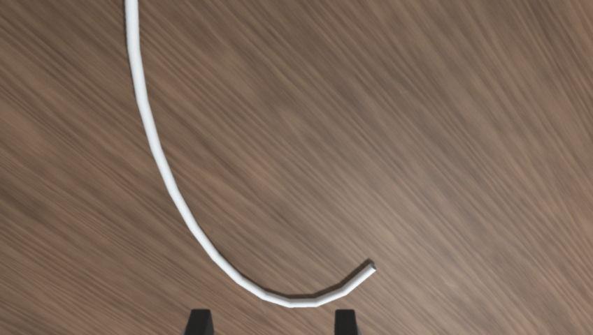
How should the jaws travel relative to themselves to get to the spot at pixel column 496, row 32? In cm, please. Format: JSON Use signs: + is right and up and forward.
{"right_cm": 12, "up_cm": 6, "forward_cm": 15}
What's the distance from the claw tips to the spot at pixel column 37, row 137? In cm, please. Format: JSON
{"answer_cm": 22}
Operator question: how far should I jog the arm left/right and up/down to center on the spot at pixel column 477, row 17? In cm, please. Format: JSON Positive means right and up.
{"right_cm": 11, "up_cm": 7}
Would moving the gripper 30 cm in its pointing direction leave it still before the spot at pixel column 477, row 17? Format: JSON
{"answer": false}
